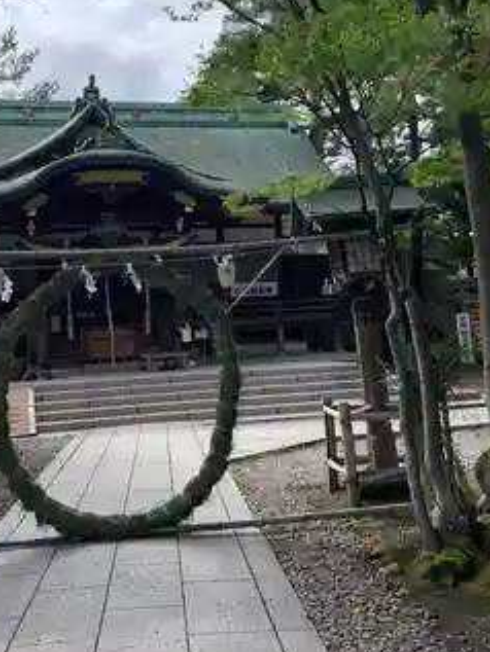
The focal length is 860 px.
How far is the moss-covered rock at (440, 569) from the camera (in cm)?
509.4
